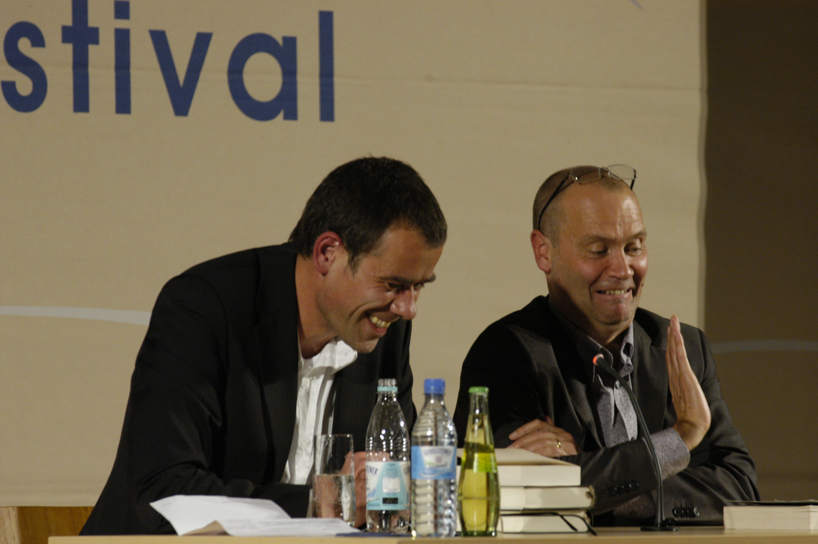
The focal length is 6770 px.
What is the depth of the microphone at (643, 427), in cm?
997.0
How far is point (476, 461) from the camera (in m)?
9.740
